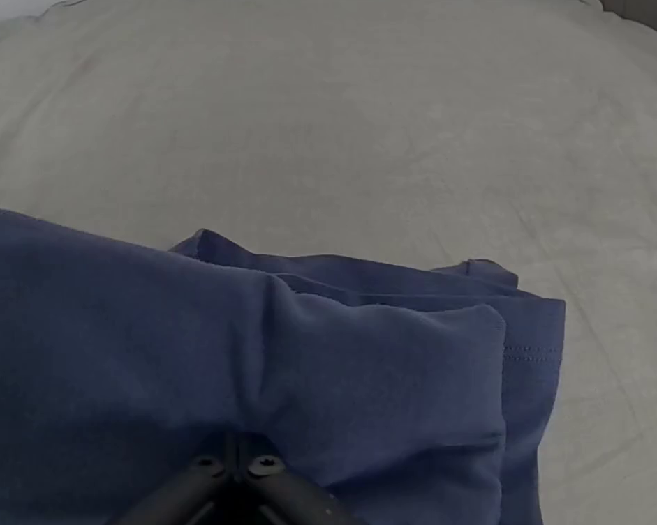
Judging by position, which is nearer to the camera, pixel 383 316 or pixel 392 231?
pixel 383 316

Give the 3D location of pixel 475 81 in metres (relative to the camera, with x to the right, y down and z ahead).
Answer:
(0.131, -0.151, 0.306)

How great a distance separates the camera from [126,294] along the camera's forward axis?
0.322 ft

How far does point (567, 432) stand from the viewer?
12.4 centimetres

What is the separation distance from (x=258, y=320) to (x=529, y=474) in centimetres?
10.2

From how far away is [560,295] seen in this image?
0.545 feet

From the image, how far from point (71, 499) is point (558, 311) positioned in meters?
0.168

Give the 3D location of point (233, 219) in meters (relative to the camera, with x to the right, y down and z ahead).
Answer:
(-0.045, -0.021, 0.185)

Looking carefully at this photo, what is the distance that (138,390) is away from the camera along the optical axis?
92 mm

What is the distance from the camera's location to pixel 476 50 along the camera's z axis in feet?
1.192

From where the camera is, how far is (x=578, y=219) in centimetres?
20.0

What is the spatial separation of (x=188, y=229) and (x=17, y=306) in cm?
10.0

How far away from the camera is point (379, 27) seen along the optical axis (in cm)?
40.1

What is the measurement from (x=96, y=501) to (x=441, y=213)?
186mm

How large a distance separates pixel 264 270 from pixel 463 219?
0.105 metres

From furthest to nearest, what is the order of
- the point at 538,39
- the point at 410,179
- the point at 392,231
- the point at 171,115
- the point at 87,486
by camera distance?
the point at 538,39, the point at 171,115, the point at 410,179, the point at 392,231, the point at 87,486

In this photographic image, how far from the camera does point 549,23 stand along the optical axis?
500 millimetres

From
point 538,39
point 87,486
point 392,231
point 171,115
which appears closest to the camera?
point 87,486

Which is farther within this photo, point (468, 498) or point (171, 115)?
point (171, 115)

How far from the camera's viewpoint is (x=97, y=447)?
0.084 metres

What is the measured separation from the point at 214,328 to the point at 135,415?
3.2cm

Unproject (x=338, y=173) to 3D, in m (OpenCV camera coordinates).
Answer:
(0.006, -0.048, 0.212)

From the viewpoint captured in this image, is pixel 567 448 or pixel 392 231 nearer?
pixel 567 448
